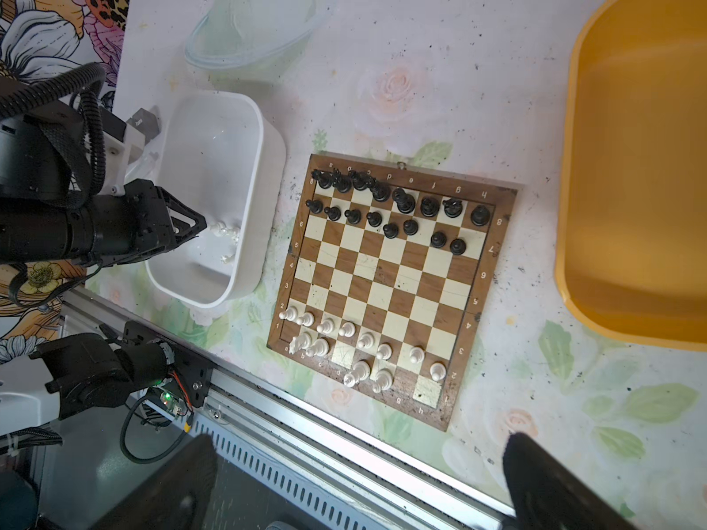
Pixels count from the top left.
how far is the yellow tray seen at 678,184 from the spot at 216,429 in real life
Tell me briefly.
Going straight from the spot at 216,429 to the yellow tray seen at 678,184 covers 0.596 m.
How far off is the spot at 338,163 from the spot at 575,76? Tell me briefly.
The straight-line distance between the spot at 575,76 and the spot at 338,163 is 0.231 m.
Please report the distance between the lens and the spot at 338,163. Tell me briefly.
In camera coordinates, the spot at 338,163 has a depth of 0.363 m.
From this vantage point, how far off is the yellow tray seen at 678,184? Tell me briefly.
In camera coordinates, the yellow tray seen at 678,184 has a depth of 0.250 m.
